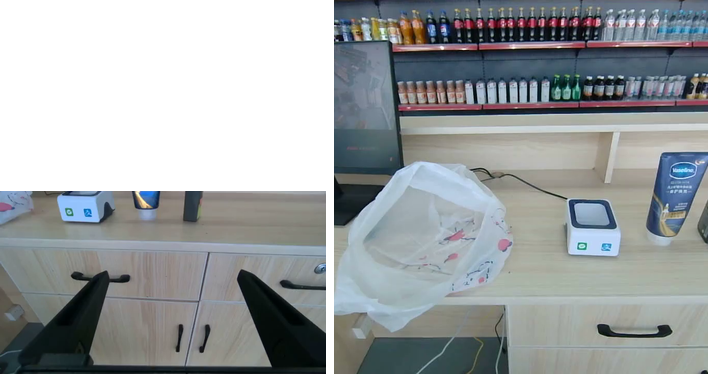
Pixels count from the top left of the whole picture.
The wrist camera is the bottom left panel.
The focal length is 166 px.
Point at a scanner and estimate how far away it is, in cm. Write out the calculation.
Pixel: (84, 206)
Endpoints: (58, 206), (114, 206)
Span in the image = 114 - 58 = 56 px
True span ~ 12.8 cm
Depth = focal length * true span / span in the image = 166 * 12.8 / 56 = 37.9 cm
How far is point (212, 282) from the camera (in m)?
0.344
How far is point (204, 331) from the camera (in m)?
0.475
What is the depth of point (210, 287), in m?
0.356
